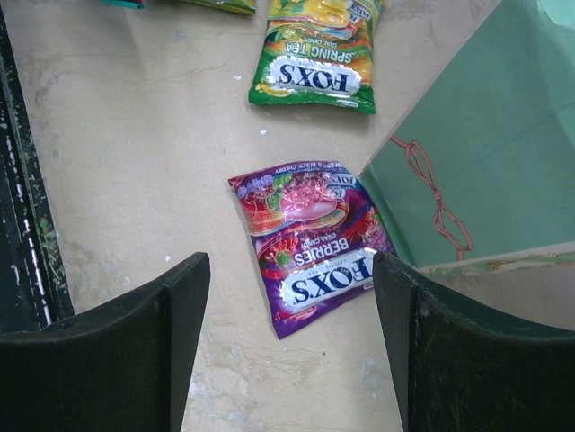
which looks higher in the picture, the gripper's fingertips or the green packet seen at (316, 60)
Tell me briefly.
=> In the picture, the green packet seen at (316, 60) appears higher than the gripper's fingertips.
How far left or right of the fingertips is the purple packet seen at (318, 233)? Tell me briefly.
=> Estimate: 24mm to the right.
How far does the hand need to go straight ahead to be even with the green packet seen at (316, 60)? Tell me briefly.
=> Roughly 288mm.
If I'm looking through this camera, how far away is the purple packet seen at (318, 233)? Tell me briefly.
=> Roughly 328mm.
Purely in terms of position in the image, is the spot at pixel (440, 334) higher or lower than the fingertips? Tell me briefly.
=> The spot at pixel (440, 334) is lower in the image.
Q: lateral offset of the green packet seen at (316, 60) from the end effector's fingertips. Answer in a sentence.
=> My estimate is 26mm to the right.
